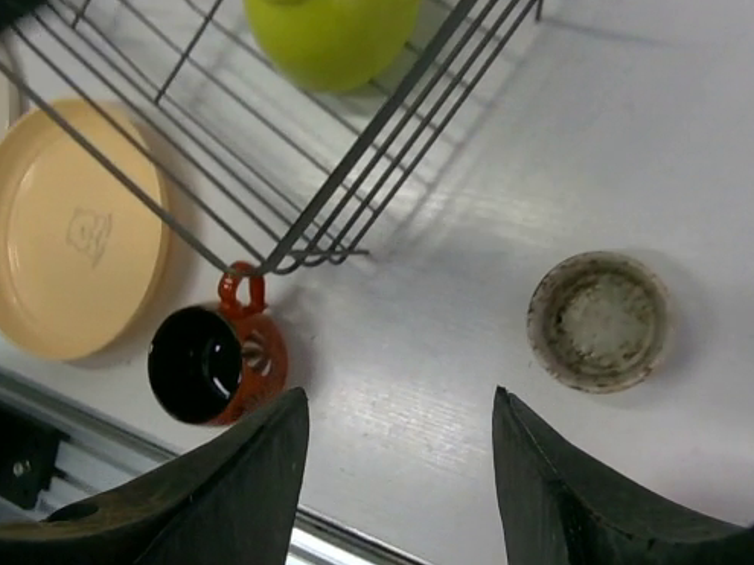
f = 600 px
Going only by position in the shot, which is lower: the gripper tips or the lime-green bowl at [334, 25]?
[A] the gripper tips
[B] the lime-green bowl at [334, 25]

[A]

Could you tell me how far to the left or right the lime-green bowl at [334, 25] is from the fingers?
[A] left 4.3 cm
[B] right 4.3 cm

[A]

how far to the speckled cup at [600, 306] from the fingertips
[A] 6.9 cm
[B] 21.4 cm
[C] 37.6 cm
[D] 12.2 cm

[B]

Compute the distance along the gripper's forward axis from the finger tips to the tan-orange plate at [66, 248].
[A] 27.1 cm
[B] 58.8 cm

[A]

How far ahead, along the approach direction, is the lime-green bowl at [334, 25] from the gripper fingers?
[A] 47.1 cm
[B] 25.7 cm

[B]

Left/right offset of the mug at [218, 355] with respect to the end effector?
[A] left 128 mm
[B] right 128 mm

[A]

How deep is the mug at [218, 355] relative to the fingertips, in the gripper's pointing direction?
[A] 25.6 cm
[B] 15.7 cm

[B]

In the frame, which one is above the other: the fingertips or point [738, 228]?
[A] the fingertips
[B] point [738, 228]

[B]

